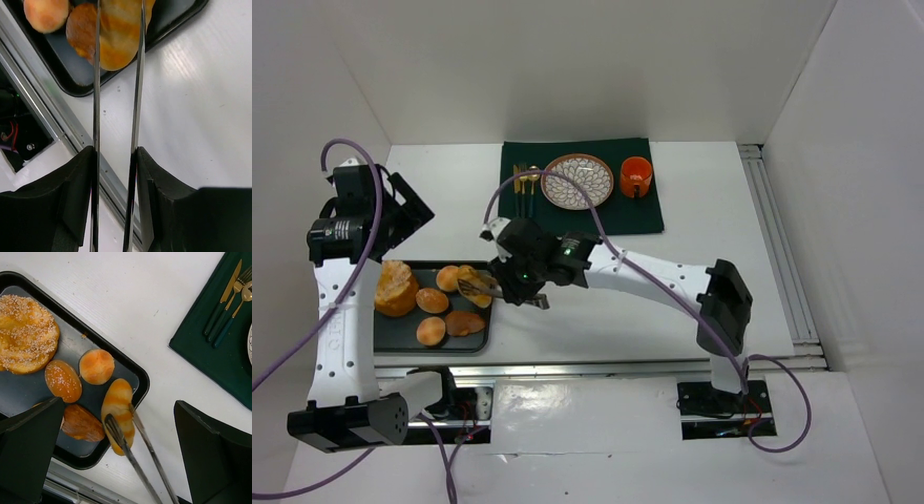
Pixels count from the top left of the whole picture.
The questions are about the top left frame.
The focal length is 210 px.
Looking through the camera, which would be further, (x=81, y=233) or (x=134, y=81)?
(x=134, y=81)

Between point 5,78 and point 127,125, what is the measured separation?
220mm

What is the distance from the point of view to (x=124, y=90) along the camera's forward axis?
0.982 ft

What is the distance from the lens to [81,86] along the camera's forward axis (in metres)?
0.31

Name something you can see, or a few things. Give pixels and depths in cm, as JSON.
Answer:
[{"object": "roll", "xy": [118, 36], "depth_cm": 19.3}]

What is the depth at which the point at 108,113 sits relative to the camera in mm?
313

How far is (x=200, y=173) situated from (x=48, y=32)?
0.29m

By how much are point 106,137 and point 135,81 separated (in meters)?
0.10

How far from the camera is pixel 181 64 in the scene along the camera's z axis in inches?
10.78

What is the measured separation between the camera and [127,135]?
1.022 ft

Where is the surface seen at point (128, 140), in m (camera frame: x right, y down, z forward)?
(0.003, 0.022, 0.313)

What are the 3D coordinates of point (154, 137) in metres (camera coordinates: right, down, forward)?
(0.042, 0.017, 0.302)

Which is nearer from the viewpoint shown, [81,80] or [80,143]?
[81,80]

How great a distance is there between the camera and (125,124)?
1.013ft

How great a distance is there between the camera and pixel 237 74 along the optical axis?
25.9cm

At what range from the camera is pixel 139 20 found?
0.640 feet

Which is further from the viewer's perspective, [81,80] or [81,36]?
[81,80]

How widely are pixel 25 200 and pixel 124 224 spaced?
13.03 inches
